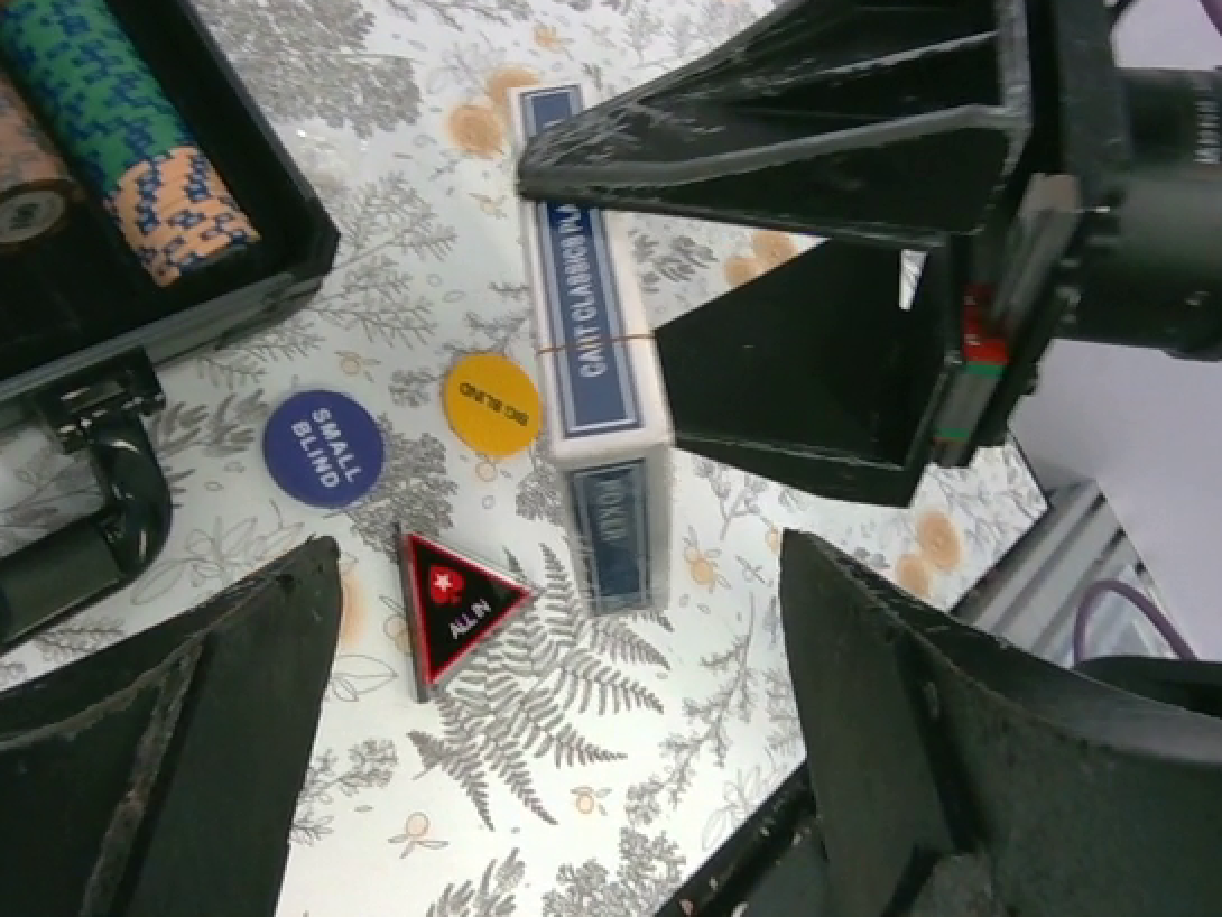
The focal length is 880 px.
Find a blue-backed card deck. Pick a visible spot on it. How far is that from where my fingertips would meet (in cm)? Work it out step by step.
Where the fingertips would meet: at (557, 565), depth ≈ 14.9 cm
Blue-backed card deck: at (597, 362), depth ≈ 13.4 cm
Forward = object depth − fingertip depth = 13.4 − 14.9 = -1.5 cm
Right of the fingertips ≈ 0.6 cm
Down from the fingertips ≈ -3.3 cm
Distance = √(forward² + right² + down²) = √((-1.5)² + 0.6² + (-3.3)²) = 3.7 cm
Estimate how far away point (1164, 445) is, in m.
0.62
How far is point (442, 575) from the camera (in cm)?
34.8
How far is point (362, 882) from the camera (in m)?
0.30
